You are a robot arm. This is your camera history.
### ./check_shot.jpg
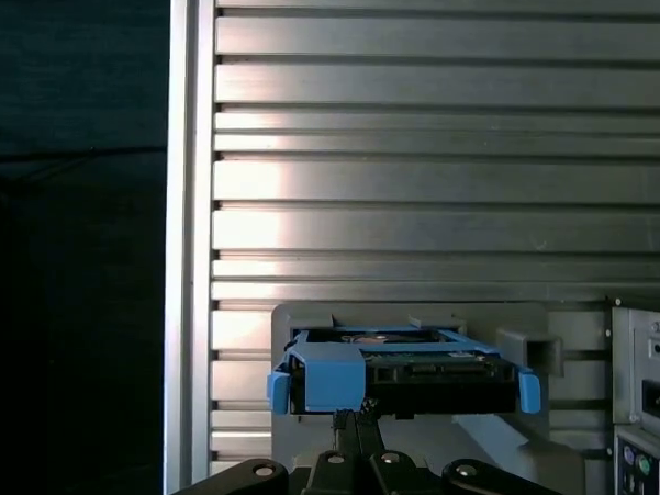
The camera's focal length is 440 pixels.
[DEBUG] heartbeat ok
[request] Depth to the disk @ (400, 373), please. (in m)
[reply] 0.189
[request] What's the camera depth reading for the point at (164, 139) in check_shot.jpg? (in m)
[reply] 1.148
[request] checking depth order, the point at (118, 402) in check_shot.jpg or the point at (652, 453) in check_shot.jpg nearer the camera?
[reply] point at (652, 453) in check_shot.jpg
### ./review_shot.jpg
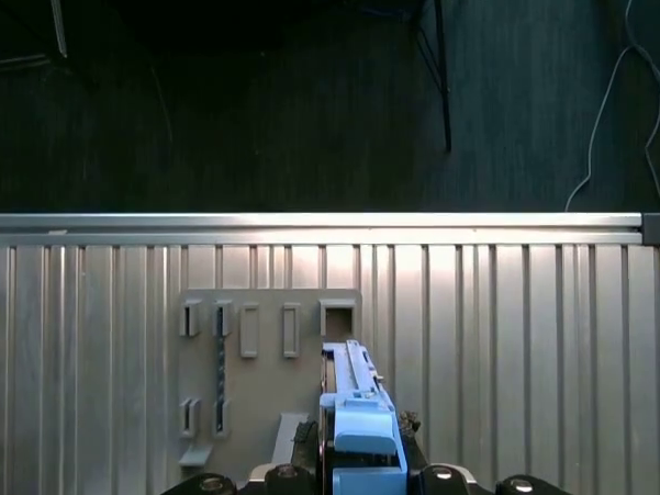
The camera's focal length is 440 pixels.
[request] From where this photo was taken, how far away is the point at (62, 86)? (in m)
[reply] 1.319
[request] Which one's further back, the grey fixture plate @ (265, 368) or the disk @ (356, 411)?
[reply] grey fixture plate
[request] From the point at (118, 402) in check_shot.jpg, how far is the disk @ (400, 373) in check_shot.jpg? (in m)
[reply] 1.149
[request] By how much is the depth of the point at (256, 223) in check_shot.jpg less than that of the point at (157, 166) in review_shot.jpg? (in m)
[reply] 0.960
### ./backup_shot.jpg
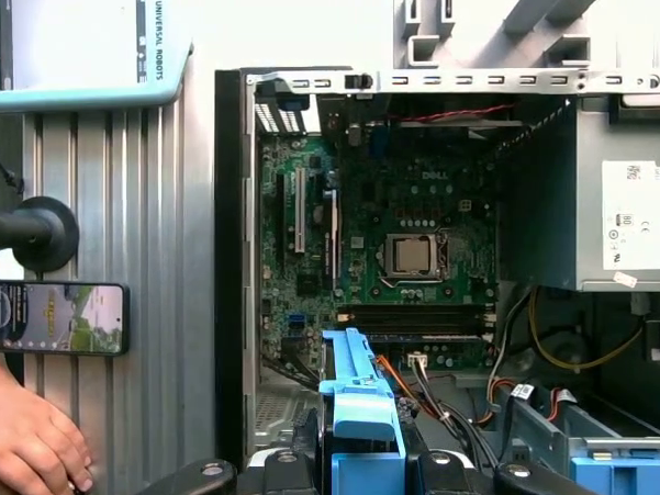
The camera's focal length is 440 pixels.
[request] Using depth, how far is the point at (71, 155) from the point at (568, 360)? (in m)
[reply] 0.585
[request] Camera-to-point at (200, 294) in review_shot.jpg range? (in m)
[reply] 0.488
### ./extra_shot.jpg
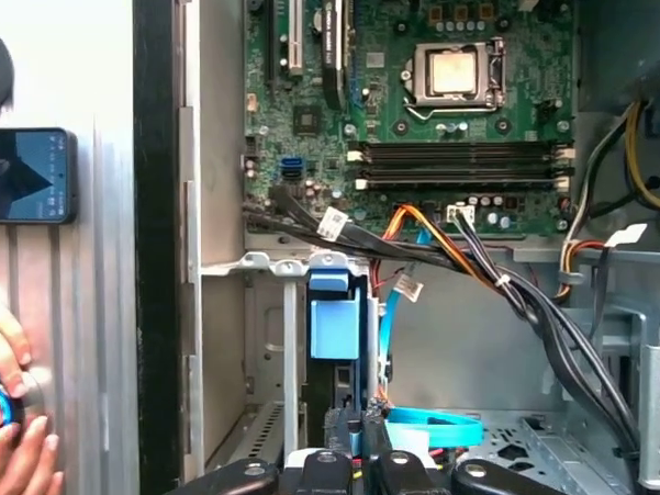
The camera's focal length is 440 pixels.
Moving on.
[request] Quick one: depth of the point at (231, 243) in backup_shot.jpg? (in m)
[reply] 0.299
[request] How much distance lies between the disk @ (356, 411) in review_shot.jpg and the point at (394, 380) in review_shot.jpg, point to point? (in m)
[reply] 0.383
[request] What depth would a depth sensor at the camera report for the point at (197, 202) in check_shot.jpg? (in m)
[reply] 0.346
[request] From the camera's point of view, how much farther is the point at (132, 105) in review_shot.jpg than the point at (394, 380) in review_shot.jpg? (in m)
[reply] 0.819
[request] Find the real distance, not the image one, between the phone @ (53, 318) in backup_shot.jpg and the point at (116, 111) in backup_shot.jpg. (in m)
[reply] 0.237
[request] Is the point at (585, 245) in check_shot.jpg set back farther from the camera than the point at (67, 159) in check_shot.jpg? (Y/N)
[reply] N
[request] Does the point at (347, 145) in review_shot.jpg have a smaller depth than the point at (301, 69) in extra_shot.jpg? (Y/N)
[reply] N
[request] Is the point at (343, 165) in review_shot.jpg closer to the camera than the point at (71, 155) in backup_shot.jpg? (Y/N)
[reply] N
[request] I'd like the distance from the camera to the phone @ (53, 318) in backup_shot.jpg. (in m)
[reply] 0.464
